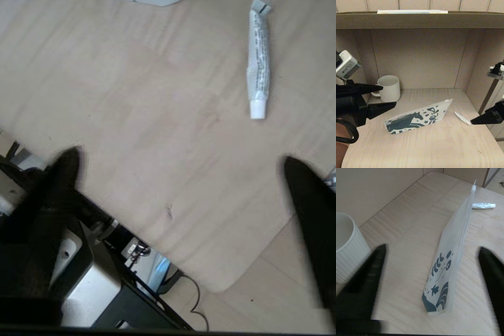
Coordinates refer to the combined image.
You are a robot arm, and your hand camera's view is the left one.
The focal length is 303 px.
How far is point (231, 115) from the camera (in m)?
0.210
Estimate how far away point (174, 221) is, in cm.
22.6
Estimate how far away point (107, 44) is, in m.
0.225
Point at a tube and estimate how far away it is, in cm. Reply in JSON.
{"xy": [258, 65], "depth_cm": 19.8}
